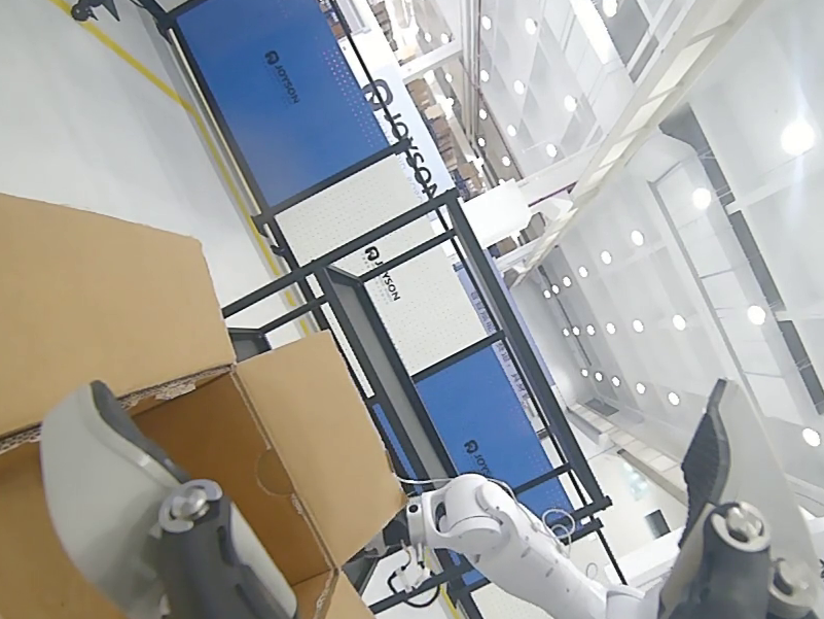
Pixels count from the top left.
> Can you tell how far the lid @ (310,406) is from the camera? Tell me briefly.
In camera coordinates, the lid @ (310,406) has a depth of 51.6 centimetres.
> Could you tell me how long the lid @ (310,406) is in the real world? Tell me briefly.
At its longest, the lid @ (310,406) measures roughly 22.6 centimetres.
